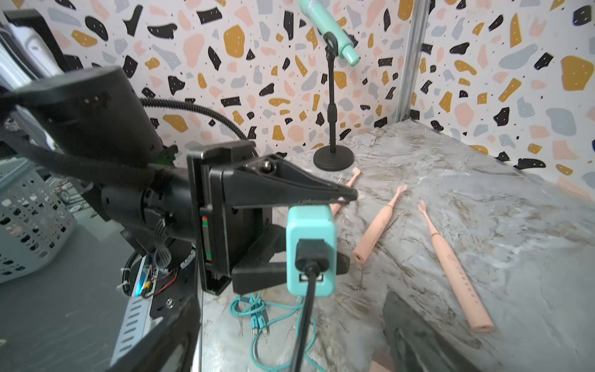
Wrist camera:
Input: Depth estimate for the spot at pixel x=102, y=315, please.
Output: It's about 349 mm away.
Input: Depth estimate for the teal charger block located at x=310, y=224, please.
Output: It's about 106 mm away.
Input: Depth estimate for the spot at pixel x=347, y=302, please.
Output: It's about 313 mm away.
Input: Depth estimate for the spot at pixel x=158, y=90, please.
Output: It's about 530 mm away.
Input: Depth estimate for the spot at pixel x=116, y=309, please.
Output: It's about 353 mm away.
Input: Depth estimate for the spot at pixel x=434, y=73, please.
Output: It's about 635 mm away.
